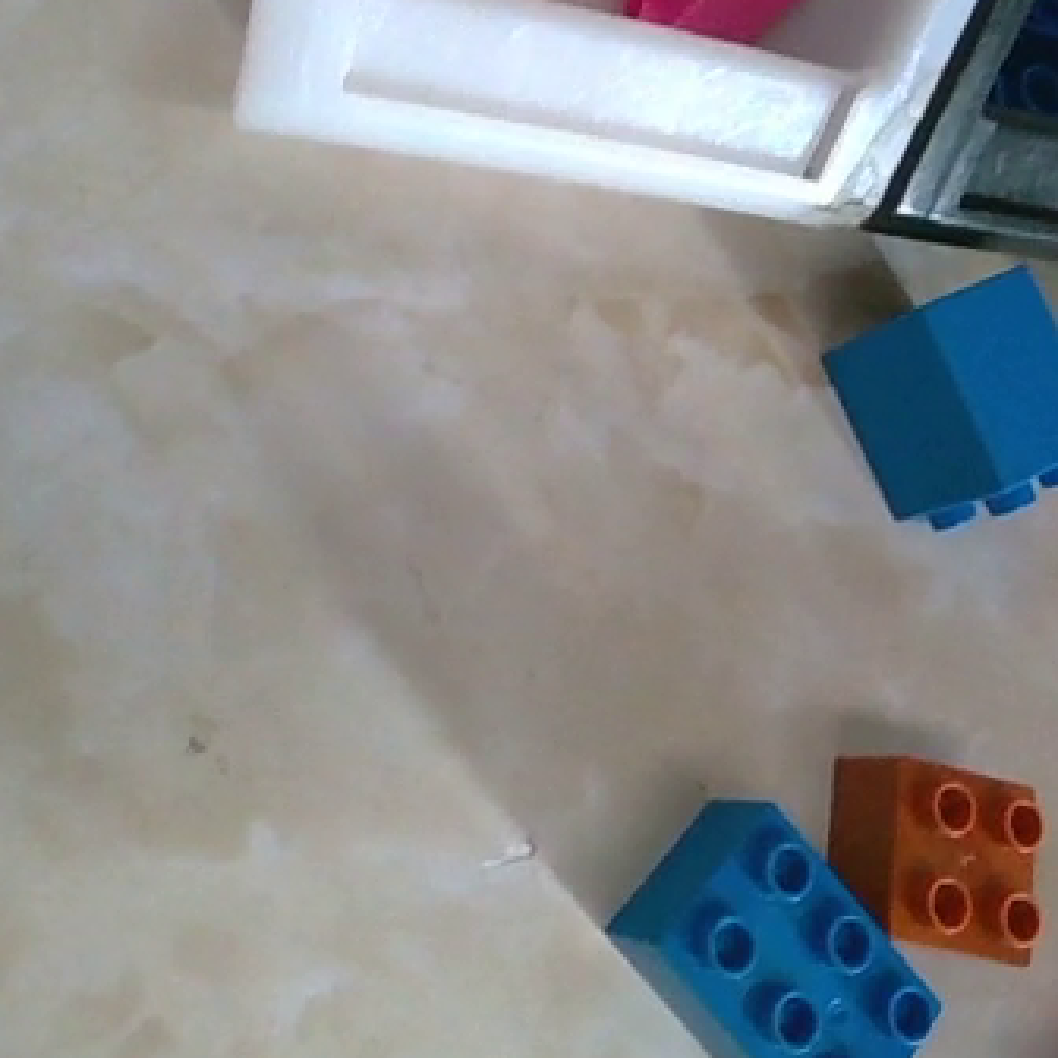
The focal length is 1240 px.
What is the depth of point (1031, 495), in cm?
23.6
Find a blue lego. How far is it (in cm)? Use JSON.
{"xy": [750, 939], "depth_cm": 19.6}
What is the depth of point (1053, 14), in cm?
28.4
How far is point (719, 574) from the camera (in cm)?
23.8
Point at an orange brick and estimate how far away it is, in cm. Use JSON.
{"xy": [933, 839], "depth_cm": 21.8}
